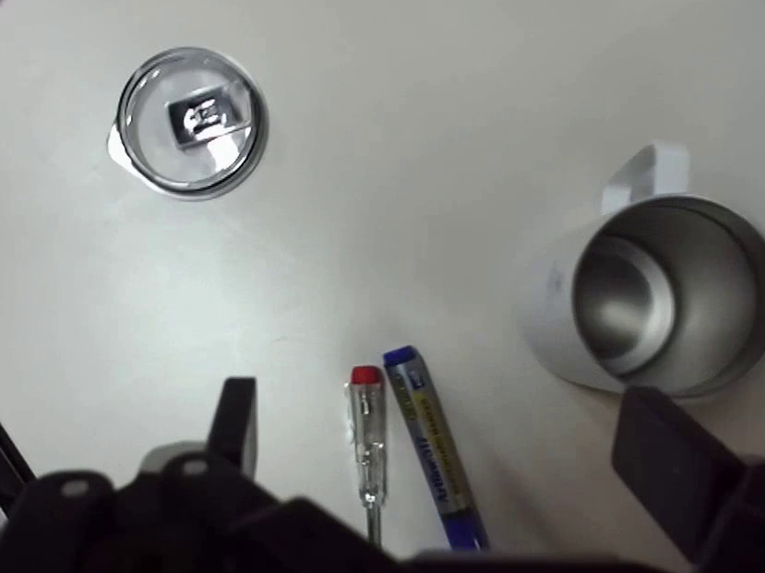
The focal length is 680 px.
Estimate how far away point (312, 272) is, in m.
0.38
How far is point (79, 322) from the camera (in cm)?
39.1
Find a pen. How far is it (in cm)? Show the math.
Position in the image: (368, 436)
Opposite edges: (362, 365), (382, 531)
Apparent span = sqrt((382 - 362)^2 + (531 - 365)^2) = 167 px
Physical span ≈ 9.4 cm
Depth = focal length * physical span / apparent span = 680 * 9.4 / 167 = 38.3 cm
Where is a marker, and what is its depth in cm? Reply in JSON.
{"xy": [433, 436], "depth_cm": 35.7}
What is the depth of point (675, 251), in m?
0.32
